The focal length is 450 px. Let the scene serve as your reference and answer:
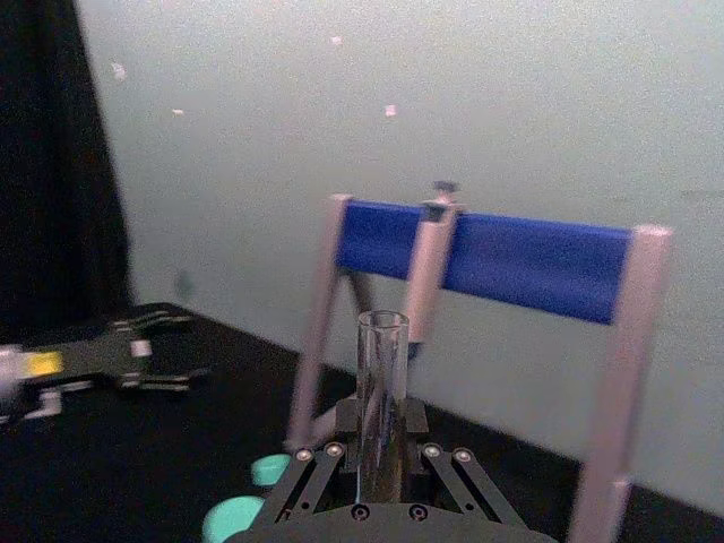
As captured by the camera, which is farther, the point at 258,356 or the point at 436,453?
the point at 258,356

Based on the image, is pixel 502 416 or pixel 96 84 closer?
pixel 502 416

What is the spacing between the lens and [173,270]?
0.891 meters

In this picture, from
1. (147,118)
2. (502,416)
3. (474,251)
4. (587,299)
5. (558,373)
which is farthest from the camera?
(147,118)

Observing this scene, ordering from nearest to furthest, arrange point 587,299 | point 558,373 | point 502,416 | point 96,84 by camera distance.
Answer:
point 587,299 → point 558,373 → point 502,416 → point 96,84

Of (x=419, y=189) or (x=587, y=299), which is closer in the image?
(x=587, y=299)

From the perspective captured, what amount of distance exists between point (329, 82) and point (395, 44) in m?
0.102

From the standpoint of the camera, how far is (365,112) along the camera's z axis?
1.779 feet

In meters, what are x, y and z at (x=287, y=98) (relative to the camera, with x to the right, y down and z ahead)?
(-0.098, -0.238, 0.611)

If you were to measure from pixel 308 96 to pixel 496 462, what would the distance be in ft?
1.635

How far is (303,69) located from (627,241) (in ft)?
1.490

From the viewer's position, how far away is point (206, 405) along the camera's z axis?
1.838 ft

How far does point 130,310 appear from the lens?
0.888 m

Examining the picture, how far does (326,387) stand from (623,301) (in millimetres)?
413

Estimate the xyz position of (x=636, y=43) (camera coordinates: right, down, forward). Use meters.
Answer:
(0.231, -0.191, 0.368)

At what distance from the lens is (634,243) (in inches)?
11.67

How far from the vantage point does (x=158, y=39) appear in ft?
2.464

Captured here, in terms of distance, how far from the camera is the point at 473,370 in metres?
0.530

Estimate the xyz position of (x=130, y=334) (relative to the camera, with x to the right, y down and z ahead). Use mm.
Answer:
(-221, 61, 428)

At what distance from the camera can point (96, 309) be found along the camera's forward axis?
967mm

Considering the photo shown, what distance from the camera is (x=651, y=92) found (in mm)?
369

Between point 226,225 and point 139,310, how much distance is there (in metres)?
0.298

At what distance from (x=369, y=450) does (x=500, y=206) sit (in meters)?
0.378
